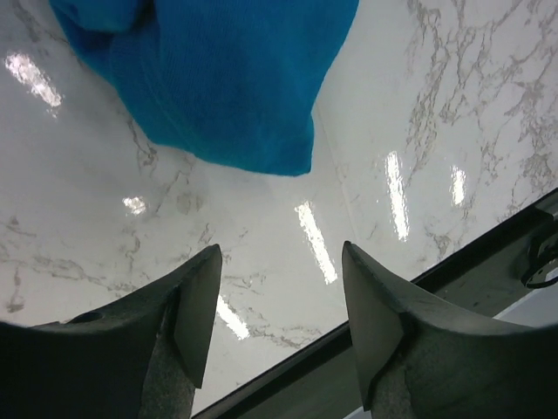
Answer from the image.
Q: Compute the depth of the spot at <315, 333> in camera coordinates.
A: 27.1 centimeters.
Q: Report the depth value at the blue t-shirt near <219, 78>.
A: 10.1 centimeters.
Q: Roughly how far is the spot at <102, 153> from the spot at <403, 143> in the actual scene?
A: 16.2 centimeters.
